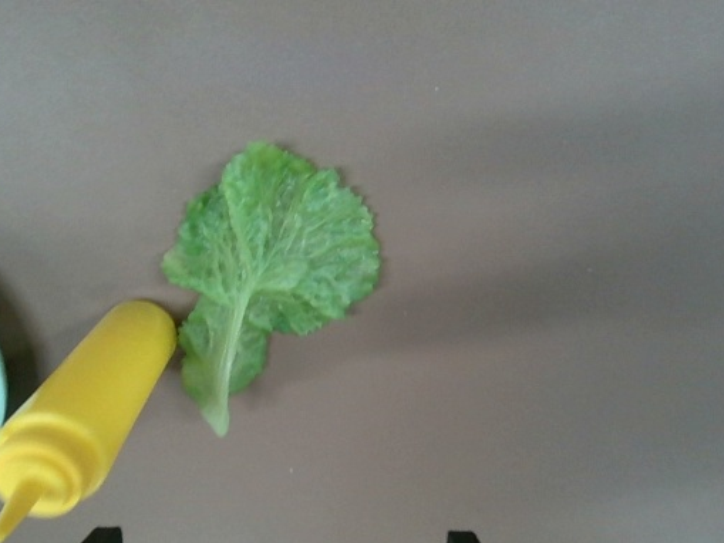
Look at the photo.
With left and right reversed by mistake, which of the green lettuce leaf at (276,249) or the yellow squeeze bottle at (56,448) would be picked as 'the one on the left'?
the green lettuce leaf
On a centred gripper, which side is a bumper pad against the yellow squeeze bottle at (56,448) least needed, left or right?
right
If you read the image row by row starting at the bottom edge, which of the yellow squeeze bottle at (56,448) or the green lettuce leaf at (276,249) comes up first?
the yellow squeeze bottle
